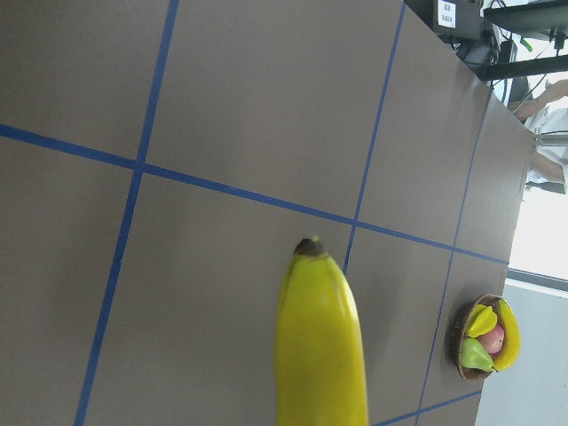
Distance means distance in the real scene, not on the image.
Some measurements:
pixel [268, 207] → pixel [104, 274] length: 23.2 cm
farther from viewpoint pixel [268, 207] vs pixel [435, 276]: pixel [435, 276]
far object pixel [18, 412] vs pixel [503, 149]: pixel [503, 149]
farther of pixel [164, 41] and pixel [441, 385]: pixel [441, 385]
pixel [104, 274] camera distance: 43.5 cm
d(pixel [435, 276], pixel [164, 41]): 76.4 cm
